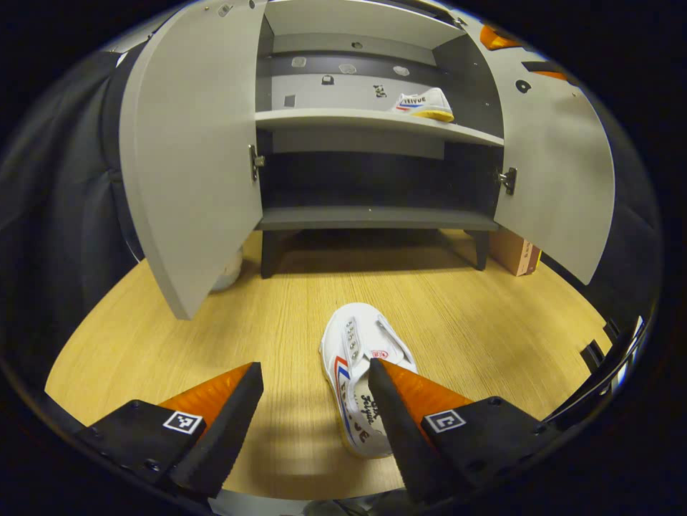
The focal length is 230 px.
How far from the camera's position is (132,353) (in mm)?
217

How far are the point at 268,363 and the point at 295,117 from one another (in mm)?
429

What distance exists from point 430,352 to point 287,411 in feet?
0.699

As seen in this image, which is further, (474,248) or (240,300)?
(474,248)

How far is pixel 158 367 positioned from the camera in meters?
0.214

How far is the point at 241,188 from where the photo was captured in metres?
0.285

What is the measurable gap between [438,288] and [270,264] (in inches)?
13.60

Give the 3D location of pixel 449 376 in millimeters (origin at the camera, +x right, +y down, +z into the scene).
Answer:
(151, 180, 250)

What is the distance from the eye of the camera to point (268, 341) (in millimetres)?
298

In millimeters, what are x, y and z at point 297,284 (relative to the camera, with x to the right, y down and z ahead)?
(-88, 57, 427)

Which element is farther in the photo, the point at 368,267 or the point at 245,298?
the point at 368,267

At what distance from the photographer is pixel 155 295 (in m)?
0.352

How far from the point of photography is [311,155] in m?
0.652

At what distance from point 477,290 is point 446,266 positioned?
0.111 m

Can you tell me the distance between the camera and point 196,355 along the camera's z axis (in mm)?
252

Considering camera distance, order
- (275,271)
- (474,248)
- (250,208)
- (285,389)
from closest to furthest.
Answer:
(285,389), (250,208), (275,271), (474,248)

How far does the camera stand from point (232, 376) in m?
0.115
